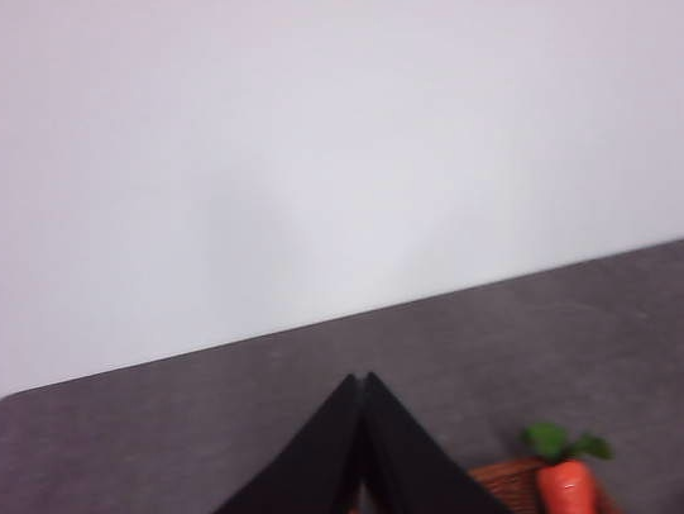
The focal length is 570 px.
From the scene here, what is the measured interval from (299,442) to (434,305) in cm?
73.4

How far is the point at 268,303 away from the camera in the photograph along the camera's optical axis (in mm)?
772

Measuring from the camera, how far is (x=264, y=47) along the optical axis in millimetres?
617

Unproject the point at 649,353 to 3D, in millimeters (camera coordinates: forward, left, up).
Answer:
(692, -375, -118)

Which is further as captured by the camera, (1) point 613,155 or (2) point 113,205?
(1) point 613,155

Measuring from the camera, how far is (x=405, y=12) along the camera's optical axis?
0.63 meters

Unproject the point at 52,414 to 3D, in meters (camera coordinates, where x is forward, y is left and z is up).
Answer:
(0.710, 0.348, -0.190)

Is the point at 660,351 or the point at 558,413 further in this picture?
the point at 660,351

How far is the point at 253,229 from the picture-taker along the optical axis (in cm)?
71.3

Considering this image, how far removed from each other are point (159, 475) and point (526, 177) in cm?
57.6

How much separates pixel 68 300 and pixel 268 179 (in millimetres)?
280

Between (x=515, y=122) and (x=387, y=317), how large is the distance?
1.019ft

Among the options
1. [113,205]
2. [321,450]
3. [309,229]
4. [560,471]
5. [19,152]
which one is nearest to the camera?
[321,450]

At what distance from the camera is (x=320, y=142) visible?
680 millimetres

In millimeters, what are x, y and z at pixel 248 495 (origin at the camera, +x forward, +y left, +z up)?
(78, 12, -32)

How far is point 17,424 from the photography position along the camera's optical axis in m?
0.70

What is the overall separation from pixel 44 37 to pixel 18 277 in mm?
272

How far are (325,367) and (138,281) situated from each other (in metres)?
0.25

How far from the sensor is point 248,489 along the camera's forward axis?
0.08m

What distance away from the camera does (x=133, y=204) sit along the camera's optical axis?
667 mm

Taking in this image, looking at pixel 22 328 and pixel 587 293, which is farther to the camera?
pixel 587 293

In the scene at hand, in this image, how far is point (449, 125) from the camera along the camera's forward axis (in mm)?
707

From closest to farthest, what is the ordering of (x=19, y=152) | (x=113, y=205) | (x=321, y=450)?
(x=321, y=450) → (x=19, y=152) → (x=113, y=205)
